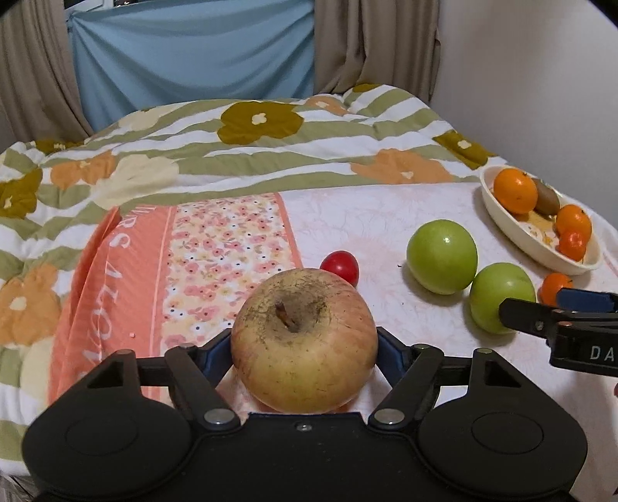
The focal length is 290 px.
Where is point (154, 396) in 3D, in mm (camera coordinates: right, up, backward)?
(-89, -76, -143)

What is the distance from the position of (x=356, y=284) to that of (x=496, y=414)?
150mm

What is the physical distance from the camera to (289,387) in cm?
10.7

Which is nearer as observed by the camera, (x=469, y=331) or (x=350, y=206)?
(x=469, y=331)

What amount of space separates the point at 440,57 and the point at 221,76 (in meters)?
1.096

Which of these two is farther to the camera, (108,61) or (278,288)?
(108,61)

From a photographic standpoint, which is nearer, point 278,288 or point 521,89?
point 278,288

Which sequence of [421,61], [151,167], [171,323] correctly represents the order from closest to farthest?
[171,323] → [151,167] → [421,61]

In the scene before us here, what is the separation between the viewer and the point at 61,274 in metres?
0.452

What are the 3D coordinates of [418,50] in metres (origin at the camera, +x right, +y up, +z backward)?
(0.573, 1.100, -1.058)

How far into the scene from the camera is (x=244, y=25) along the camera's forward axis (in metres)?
0.956

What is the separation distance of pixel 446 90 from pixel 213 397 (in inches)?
62.42

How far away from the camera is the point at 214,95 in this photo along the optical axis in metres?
1.165

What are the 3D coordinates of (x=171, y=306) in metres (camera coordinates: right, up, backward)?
(-0.097, -0.028, -0.192)

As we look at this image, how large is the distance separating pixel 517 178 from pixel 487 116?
3.477ft

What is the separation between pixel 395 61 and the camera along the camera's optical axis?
3.564 ft

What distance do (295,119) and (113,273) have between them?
2.413 ft

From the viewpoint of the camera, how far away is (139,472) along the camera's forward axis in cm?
3.7

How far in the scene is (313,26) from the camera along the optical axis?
3.128 feet

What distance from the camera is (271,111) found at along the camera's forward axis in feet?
2.652

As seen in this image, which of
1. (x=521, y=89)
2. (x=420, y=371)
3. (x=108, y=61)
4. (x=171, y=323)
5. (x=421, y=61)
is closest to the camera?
(x=420, y=371)

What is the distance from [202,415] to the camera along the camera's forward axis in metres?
0.061

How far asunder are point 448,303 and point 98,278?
0.274m
